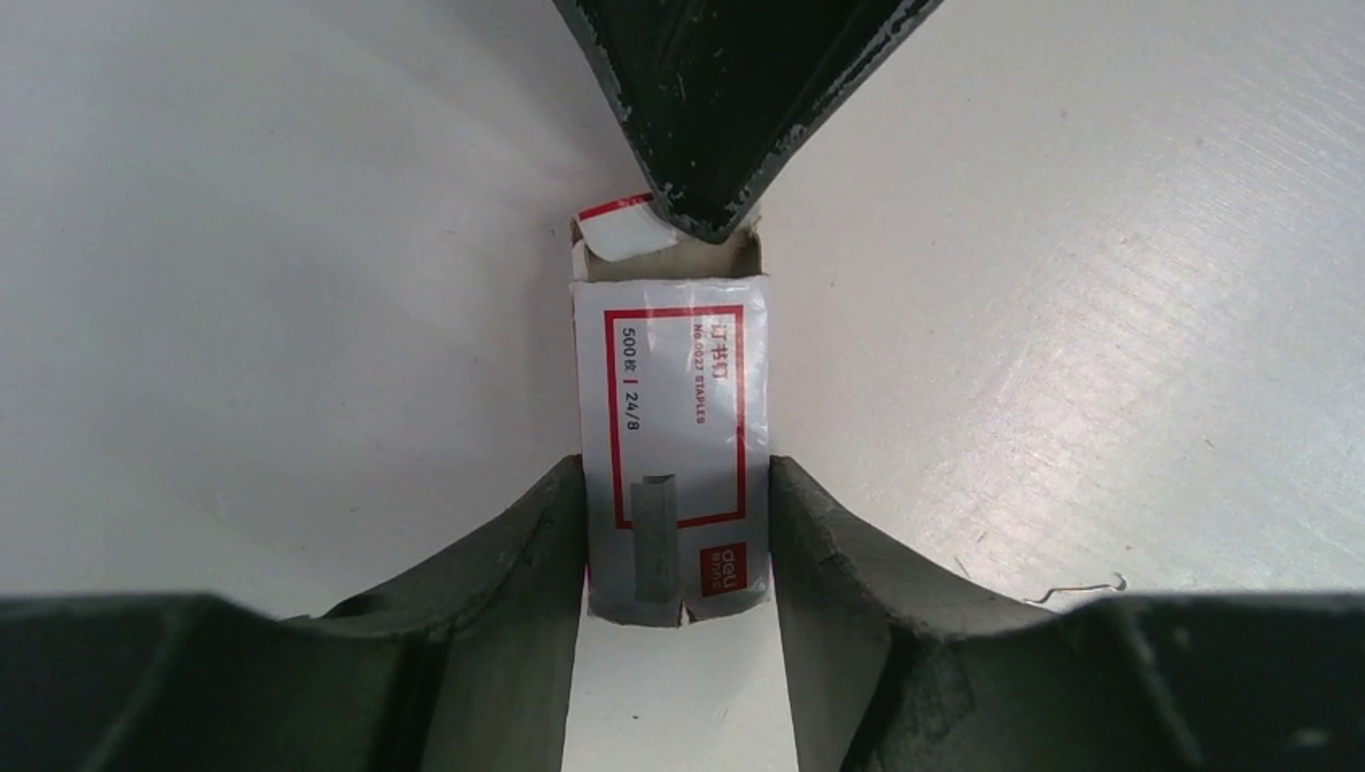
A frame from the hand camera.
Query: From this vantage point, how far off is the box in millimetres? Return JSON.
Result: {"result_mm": 131}
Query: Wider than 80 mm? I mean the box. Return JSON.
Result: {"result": false}
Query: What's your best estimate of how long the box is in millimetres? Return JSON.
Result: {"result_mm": 77}
